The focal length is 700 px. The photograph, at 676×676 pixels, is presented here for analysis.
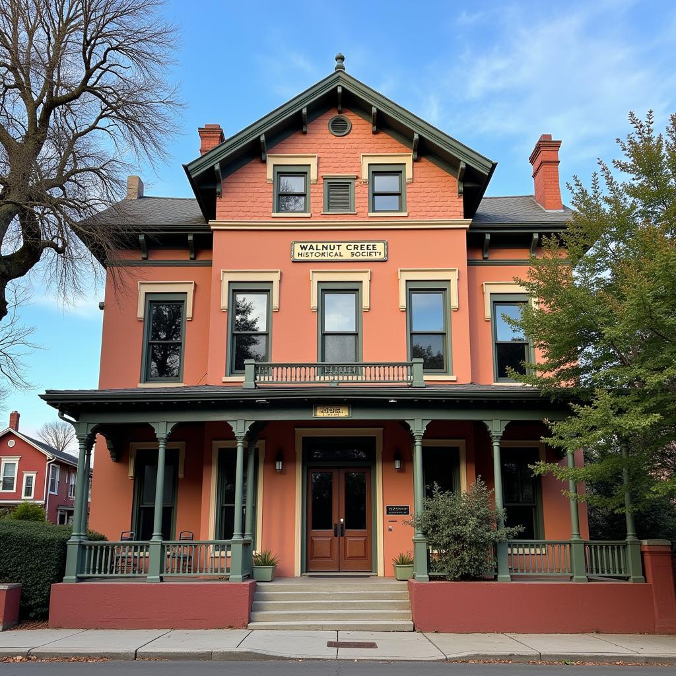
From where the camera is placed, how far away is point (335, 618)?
488 inches

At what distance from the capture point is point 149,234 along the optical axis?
1639 centimetres

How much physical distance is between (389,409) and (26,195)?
866 centimetres

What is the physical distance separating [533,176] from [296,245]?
791 cm

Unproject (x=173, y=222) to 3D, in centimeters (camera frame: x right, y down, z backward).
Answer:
(-398, -278, -1689)

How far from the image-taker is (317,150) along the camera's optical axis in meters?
16.7

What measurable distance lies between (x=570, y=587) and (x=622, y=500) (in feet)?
6.09

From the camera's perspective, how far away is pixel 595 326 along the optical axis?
1194 centimetres

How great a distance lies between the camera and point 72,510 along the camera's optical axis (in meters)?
52.2

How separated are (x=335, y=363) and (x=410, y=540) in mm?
4077

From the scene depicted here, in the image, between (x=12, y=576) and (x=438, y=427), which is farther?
(x=438, y=427)

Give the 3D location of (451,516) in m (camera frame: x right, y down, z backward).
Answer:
(2.05, 3.21, -12.59)

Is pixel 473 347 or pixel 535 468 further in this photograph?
pixel 473 347

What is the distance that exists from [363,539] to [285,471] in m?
2.20

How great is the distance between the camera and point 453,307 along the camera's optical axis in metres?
15.7

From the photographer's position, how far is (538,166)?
63.0 ft

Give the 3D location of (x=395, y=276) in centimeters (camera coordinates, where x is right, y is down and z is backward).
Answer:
(132, -140, -1598)

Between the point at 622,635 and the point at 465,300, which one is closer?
the point at 622,635

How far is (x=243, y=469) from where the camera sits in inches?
591

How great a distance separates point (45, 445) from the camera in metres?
47.1

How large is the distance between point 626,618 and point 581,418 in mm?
3732
